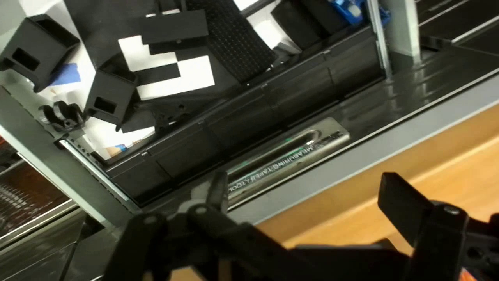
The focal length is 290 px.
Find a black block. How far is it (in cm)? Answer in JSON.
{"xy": [42, 44], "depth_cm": 30.7}
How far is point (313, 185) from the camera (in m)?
0.290
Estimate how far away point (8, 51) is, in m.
0.305
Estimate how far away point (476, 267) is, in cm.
11.3
